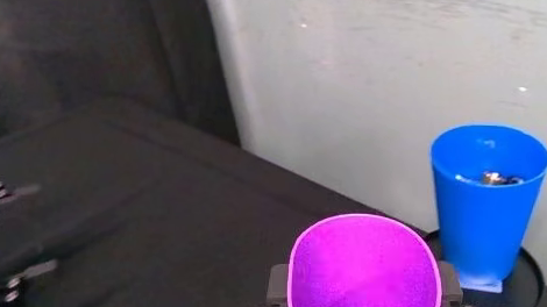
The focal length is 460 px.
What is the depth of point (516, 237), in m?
0.25
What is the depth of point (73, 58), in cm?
75.8
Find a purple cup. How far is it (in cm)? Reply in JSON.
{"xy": [364, 279], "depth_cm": 17.2}
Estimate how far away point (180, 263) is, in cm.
44.3
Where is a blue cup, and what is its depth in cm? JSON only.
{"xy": [483, 218], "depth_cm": 23.8}
